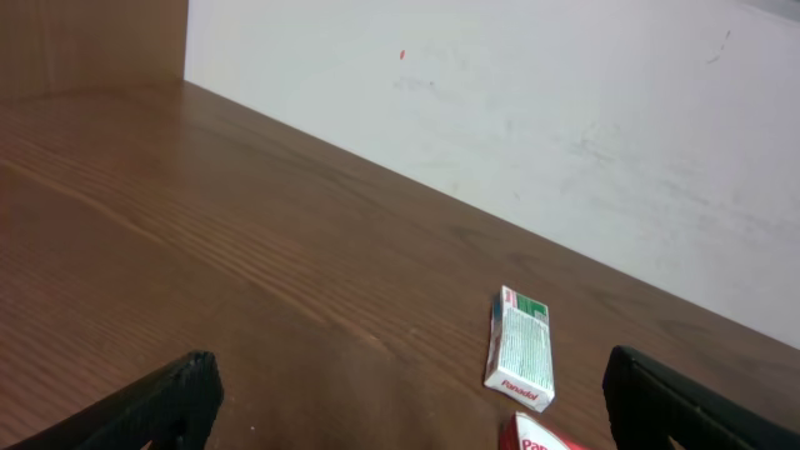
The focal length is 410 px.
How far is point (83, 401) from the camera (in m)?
0.226
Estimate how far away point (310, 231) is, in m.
0.437
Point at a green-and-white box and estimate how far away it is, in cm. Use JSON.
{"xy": [520, 356], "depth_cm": 32.8}
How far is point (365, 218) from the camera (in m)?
0.497
